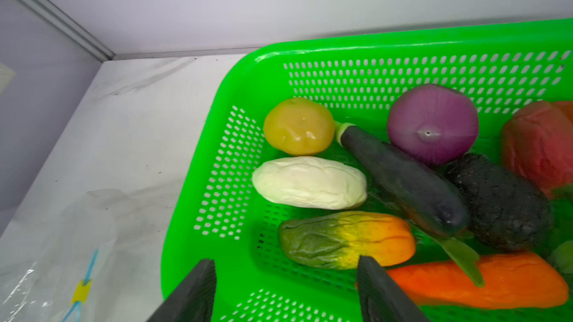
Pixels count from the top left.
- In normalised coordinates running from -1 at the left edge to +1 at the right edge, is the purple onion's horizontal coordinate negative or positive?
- Positive
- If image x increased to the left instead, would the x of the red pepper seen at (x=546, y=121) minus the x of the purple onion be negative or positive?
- Negative
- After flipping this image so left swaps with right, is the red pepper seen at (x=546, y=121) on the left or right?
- Left
